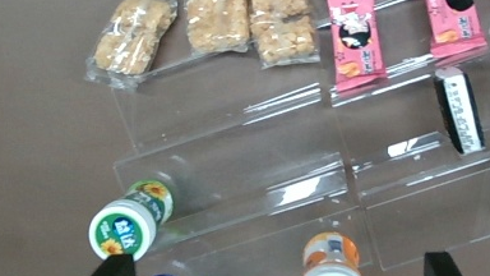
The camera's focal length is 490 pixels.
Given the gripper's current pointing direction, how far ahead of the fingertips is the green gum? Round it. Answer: The green gum is 27 cm ahead.
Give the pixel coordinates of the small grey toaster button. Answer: I'd need a view that shows the small grey toaster button, and this one doesn't.
